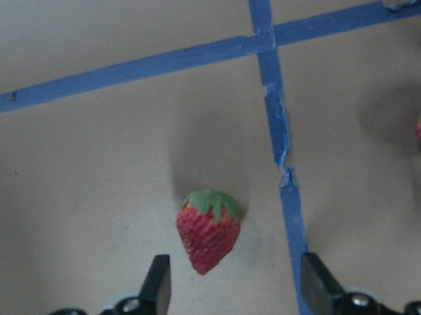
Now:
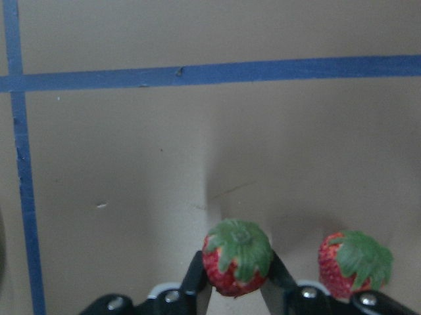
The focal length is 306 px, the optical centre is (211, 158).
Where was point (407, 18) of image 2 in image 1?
[196, 9]
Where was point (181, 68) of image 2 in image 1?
[13, 93]
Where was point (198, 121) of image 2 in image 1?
[40, 139]
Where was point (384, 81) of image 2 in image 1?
[191, 71]
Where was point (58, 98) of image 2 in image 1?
out of view
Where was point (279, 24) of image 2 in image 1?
[88, 36]
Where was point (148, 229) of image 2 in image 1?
[24, 249]
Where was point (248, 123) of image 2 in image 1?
[84, 133]
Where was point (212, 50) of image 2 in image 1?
[35, 71]
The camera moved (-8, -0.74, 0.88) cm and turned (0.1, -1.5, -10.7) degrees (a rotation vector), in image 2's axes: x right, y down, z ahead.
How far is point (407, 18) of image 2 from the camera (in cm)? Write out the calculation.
Match in image 1: (196, 9)
Lens distortion: small
Without the rotation = (196, 9) rotated by (-0.1, 1.5, 10.7) degrees = (232, 10)
Disparity in x = 232 - 407 = -175 px
Pixels from centre = 232 - 211 = 21 px
Depth = (focal length · move right - pixels from centre · move ahead) / disparity = (306 · (-8) - 21 · 0.88) / (-175) = (-2448 - 18.48) / (-175) = -2466.48 / (-175) = 14.1 cm
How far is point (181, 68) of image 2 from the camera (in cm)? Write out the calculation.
Match in image 1: (13, 93)
Lens distortion: small
Without the rotation = (13, 93) rotated by (-0.1, 1.5, 10.7) degrees = (39, 60)
Disparity in x = 39 - 181 = -142 px
Pixels from centre = 39 - 211 = -172 px
Depth = (focal length · move right - pixels from centre · move ahead) / disparity = (306 · (-8) - (-172) · 0.88) / (-142) = (-2448 - (-151.36)) / (-142) = -2296.64 / (-142) = 16.2 cm
